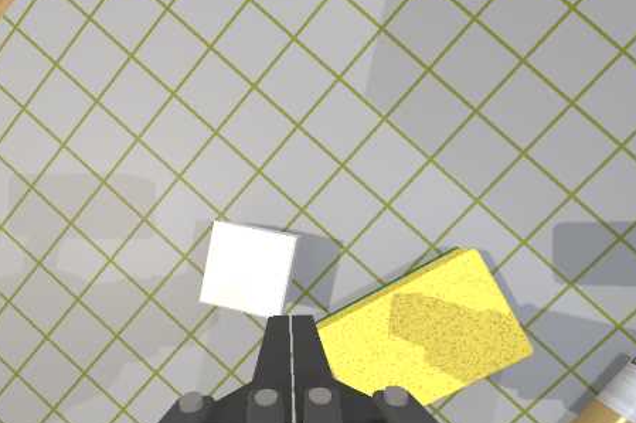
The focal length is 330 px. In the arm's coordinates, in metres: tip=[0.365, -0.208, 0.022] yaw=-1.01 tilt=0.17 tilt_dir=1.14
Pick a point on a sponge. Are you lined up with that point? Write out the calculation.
Sponge: pixel (425, 331)
Going straight down, the gripper lands at: (305, 287)
Error right in the picture ≈ 0.071 m
Error up in the picture ≈ -0.024 m
Picture right, in the arm's axes = (cos(yaw), sin(yaw)) = (cos(-1.01), sin(-1.01)) = (0.532, -0.847)
Picture up, in the arm's axes = (-sin(yaw), cos(yaw)) = (0.847, 0.532)
Move = error right × picture right + error up × picture up = 0.071 × (0.532, -0.847) + (-0.024) × (0.847, 0.532) = (0.017, -0.073) m
Goal = tip + move = (0.365, -0.208) + (0.017, -0.073) = (0.382, -0.281) m
Length of the move = √(0.017² + (-0.073)²) = 0.075 m
Lined up (within 0.02 m)? 0.075 ≥ 0.02, so no
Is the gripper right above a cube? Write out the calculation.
Cube: pixel (250, 269)
Going straight down, the gripper lands at: (305, 287)
Error right in the picture ≈ -0.028 m
Error up in the picture ≈ 0.019 m
Picture right, in the arm's axes = (cos(yaw), sin(yaw)) = (cos(-1.01), sin(-1.01)) = (0.532, -0.847)
Picture up, in the arm's axes = (-sin(yaw), cos(yaw)) = (0.847, 0.532)
Move = error right × picture right + error up × picture up = -0.028 × (0.532, -0.847) + 0.019 × (0.847, 0.532) = (0.001, 0.034) m
Goal = tip + move = (0.365, -0.208) + (0.001, 0.034) = (0.366, -0.174) m
Length of the move = √(0.001² + 0.034²) = 0.034 m
Lined up (within 0.02 m)? 0.034 ≥ 0.02, so no
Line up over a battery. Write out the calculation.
Battery: pixel (611, 415)
Going straight down, the gripper lands at: (305, 287)
Error right in the picture ≈ 0.180 m
Error up in the picture ≈ -0.078 m
Picture right, in the arm's axes = (cos(yaw), sin(yaw)) = (cos(-1.01), sin(-1.01)) = (0.532, -0.847)
Picture up, in the arm's axes = (-sin(yaw), cos(yaw)) = (0.847, 0.532)
Move = error right × picture right + error up × picture up = 0.180 × (0.532, -0.847) + (-0.078) × (0.847, 0.532) = (0.030, -0.194) m
Goal = tip + move = (0.365, -0.208) + (0.030, -0.194) = (0.395, -0.402) m
Length of the move = √(0.030² + (-0.194)²) = 0.196 m
Lined up before moving (within 0.02 m)? 0.196 ≥ 0.02, so no
